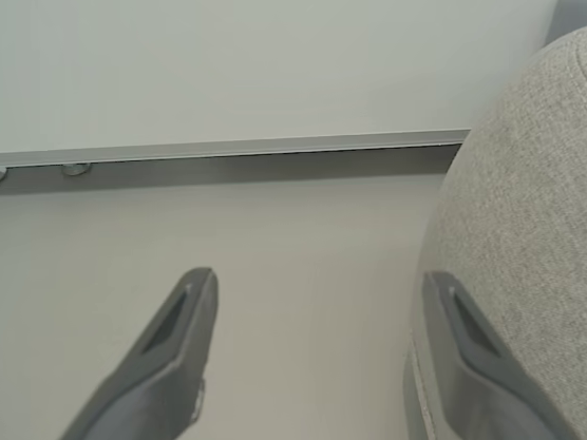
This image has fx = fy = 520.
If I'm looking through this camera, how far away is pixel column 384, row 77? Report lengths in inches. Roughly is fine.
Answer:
about 21 in
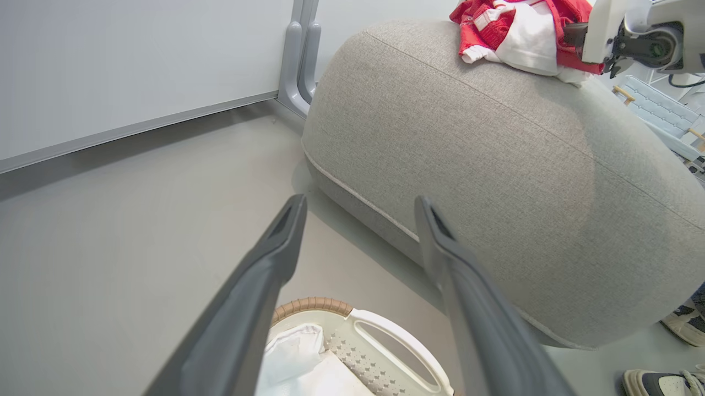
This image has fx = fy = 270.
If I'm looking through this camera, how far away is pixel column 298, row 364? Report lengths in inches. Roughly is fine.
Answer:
about 11 in
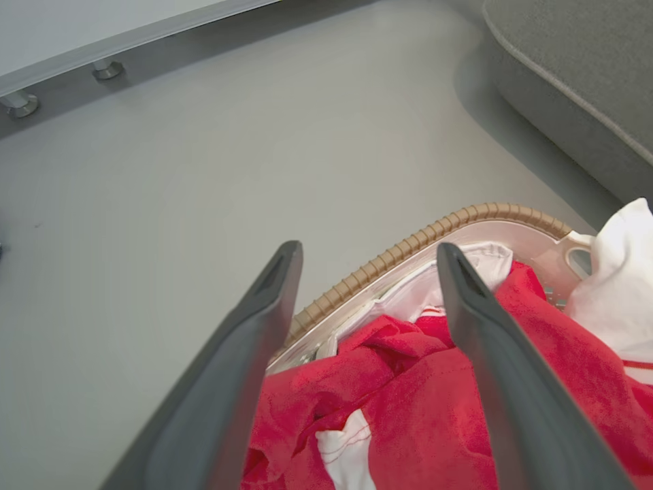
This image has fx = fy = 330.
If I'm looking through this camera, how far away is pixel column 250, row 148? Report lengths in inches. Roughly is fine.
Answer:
about 16 in
